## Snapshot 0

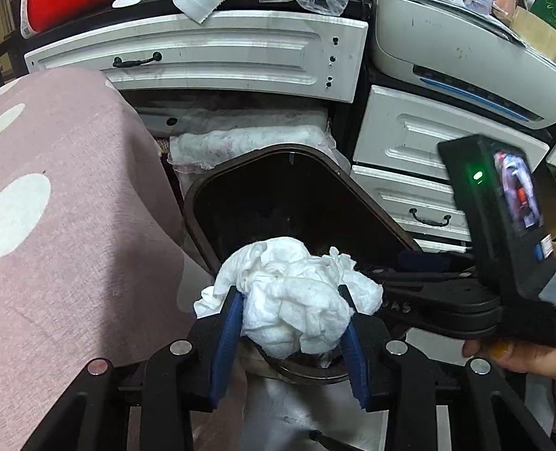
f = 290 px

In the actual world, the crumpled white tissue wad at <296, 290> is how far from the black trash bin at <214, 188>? 30.1 centimeters
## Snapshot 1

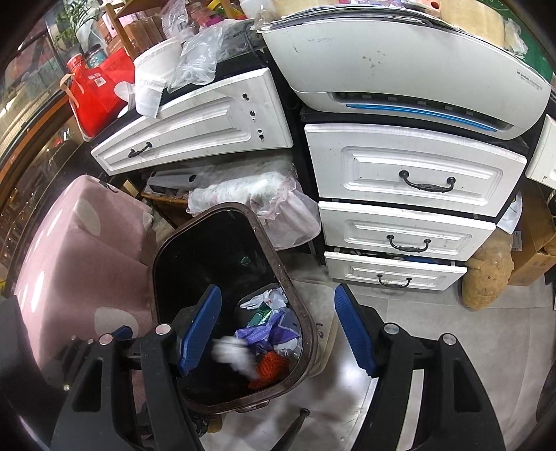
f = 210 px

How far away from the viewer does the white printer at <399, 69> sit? 15.5 centimeters
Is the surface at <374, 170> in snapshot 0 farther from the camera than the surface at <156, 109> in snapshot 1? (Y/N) Y
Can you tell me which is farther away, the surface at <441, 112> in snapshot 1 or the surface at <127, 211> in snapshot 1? the surface at <127, 211> in snapshot 1
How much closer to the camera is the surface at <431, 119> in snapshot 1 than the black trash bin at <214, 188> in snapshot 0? 17.0 centimeters
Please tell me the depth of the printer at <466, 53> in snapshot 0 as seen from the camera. 28.9 centimeters
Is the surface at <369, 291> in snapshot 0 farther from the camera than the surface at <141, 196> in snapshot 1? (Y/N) N
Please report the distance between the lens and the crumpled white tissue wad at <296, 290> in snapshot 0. 9.9 centimeters
